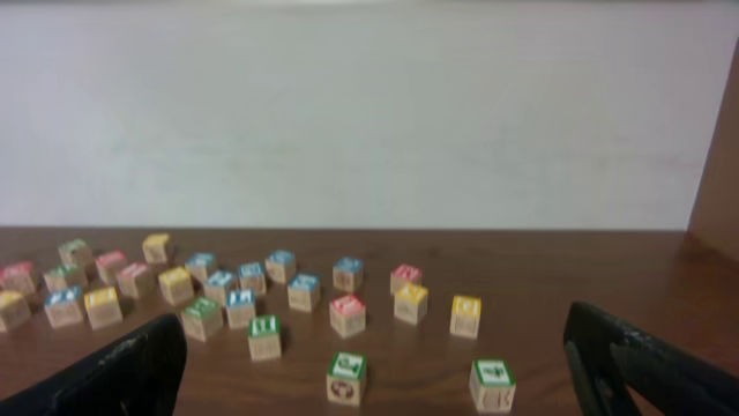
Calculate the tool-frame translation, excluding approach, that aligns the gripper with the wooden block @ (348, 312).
The alignment correction needed for the wooden block @ (348, 312) in the gripper's frame is 2.1 cm left and 20.2 cm down.
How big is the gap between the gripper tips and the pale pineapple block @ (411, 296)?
Distance from the fingertips to the pale pineapple block @ (411, 296): 34.7 cm.
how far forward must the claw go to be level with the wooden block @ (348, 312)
Ignoring sideways offset, the wooden block @ (348, 312) is ahead of the fingertips along the gripper's pointing direction by 24.9 cm.
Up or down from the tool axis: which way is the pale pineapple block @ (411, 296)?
To aim directly at the pale pineapple block @ (411, 296), the end effector must shift, in its own frame, down.
